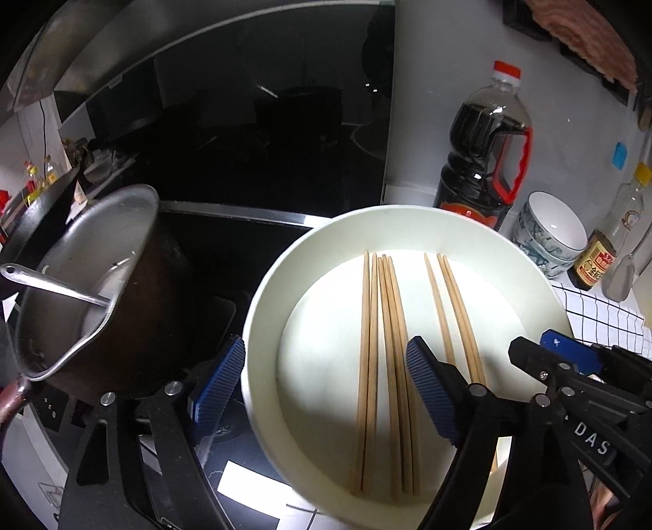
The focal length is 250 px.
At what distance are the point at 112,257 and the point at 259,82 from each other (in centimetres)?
26.1

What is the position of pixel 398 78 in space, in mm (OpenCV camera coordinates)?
(94, -252, 244)

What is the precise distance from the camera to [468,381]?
0.596ft

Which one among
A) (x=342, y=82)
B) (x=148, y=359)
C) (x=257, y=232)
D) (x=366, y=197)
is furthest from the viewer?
(x=257, y=232)

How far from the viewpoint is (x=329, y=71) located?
0.197m

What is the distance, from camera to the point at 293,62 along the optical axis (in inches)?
7.66

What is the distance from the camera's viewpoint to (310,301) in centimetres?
24.2

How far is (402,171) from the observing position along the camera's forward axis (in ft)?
1.155

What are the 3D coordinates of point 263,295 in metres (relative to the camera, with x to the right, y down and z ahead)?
(-0.047, 0.017, 0.183)

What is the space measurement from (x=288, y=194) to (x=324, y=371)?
0.795 feet

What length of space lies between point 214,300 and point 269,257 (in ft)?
0.298

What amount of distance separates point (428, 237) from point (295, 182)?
0.607 ft

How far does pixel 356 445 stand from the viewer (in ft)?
0.512

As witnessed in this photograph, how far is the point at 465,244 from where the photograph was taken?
25.1 cm

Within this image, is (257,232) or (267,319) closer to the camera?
(267,319)

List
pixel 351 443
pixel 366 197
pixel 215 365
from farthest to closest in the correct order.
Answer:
1. pixel 366 197
2. pixel 351 443
3. pixel 215 365

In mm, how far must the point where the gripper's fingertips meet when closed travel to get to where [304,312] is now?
106

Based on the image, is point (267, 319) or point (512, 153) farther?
point (512, 153)

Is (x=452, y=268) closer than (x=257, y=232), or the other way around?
(x=452, y=268)

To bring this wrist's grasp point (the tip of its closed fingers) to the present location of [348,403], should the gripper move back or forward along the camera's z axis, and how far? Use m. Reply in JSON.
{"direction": "forward", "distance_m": 0.049}

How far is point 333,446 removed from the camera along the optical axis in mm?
157

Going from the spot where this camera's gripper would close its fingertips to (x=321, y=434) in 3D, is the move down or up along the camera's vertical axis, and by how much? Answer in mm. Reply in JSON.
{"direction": "down", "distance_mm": 90}

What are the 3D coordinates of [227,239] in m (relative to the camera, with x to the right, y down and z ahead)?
(-0.144, -0.047, 0.343)

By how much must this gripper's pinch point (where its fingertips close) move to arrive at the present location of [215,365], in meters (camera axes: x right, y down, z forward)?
(-0.042, 0.001, -0.046)

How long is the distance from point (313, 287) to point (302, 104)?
0.203 m

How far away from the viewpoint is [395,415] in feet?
0.552

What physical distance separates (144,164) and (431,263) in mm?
534
